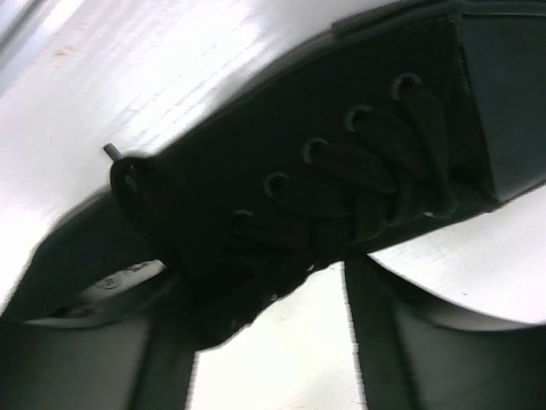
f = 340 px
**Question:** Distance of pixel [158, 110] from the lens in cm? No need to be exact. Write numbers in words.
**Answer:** Fifteen centimetres

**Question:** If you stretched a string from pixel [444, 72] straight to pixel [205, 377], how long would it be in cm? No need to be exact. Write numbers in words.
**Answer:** Twenty-three centimetres

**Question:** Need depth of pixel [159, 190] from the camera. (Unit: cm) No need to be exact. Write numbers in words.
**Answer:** Ten centimetres

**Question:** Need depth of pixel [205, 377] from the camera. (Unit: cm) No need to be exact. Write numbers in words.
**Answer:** Twenty-three centimetres

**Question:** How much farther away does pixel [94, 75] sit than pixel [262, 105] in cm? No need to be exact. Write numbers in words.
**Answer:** Three centimetres

